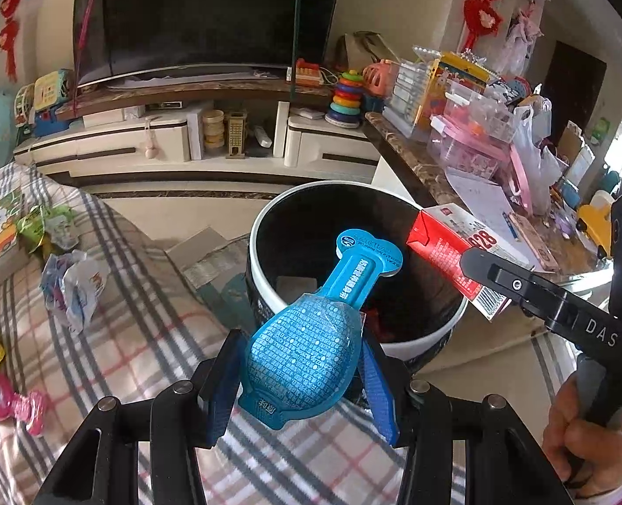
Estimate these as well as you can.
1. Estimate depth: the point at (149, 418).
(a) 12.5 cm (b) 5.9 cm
b
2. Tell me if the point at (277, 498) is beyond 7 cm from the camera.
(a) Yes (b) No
a
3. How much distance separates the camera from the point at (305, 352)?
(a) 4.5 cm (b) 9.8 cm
b
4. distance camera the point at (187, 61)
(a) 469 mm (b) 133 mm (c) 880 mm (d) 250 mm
c
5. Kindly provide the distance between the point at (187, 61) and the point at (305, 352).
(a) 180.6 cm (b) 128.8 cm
b
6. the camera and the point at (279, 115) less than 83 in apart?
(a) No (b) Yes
b
